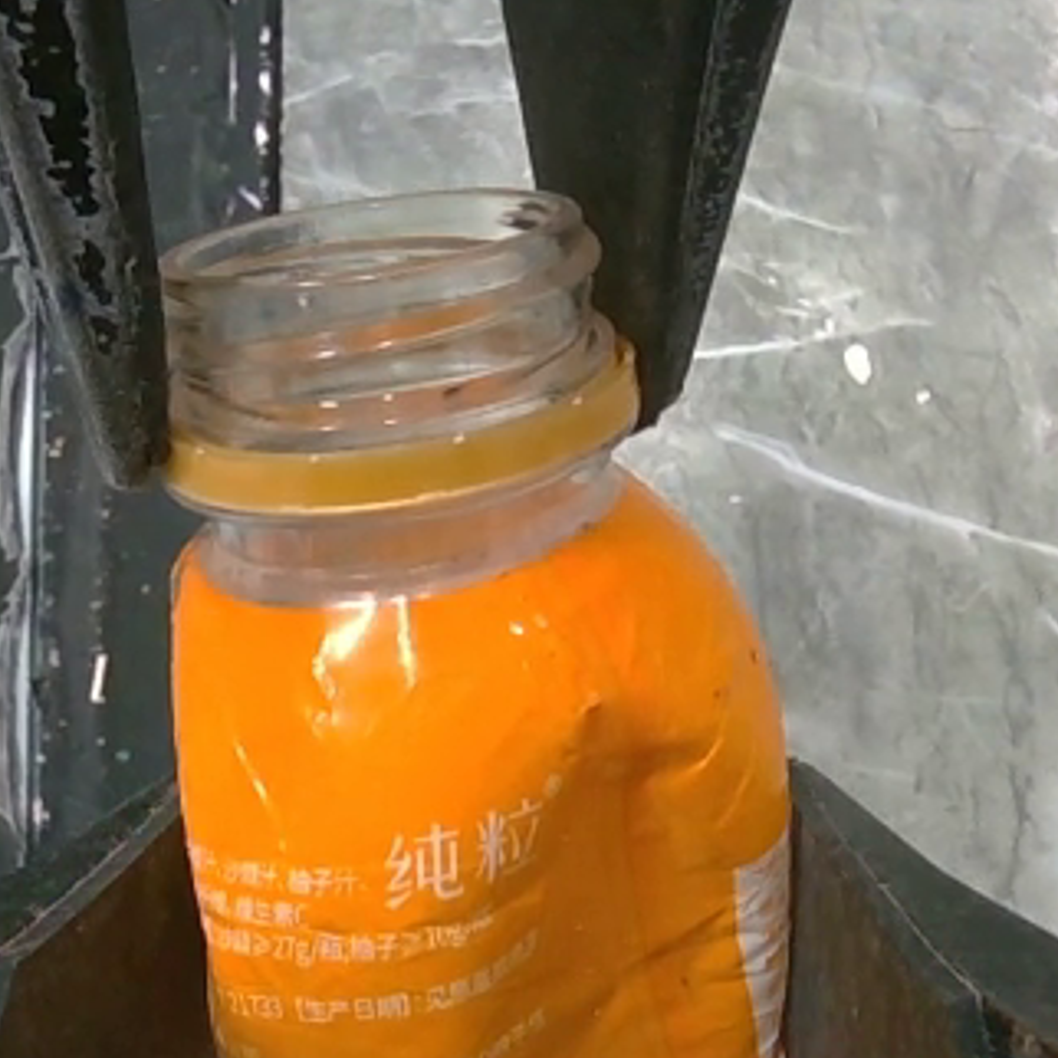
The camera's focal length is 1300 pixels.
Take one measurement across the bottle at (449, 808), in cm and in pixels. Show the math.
Real size ≈ 5.2 cm
Edge pixels: (191, 846), (783, 761)
Size in pixels = √((783 − 191)² + (846 − 761)²) = 598 px
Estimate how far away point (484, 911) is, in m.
0.099
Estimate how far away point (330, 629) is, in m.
0.098
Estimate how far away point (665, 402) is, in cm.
11.7
